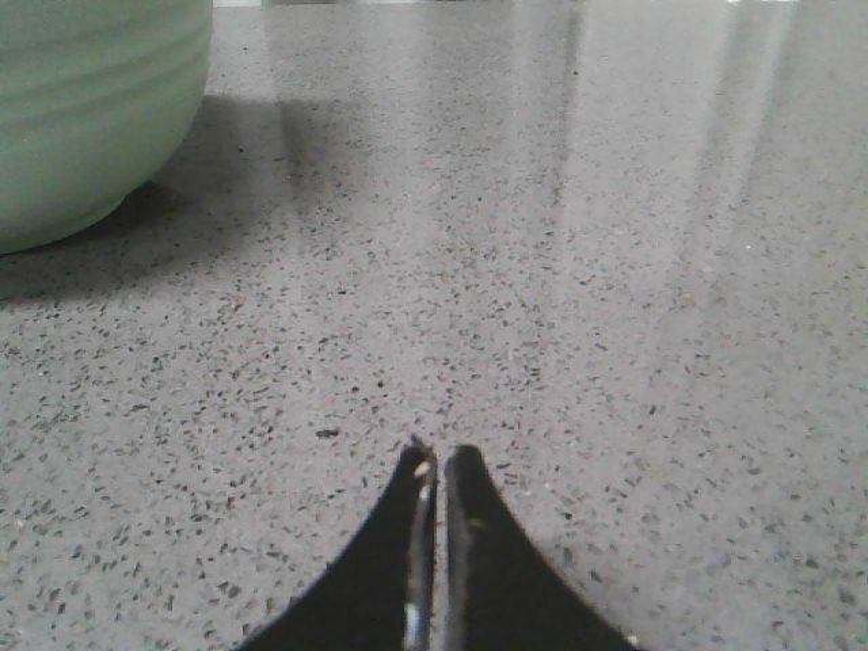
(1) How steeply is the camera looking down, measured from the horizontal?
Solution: 38°
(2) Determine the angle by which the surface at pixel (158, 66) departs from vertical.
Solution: 14°
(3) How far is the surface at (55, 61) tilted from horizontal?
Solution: 79°
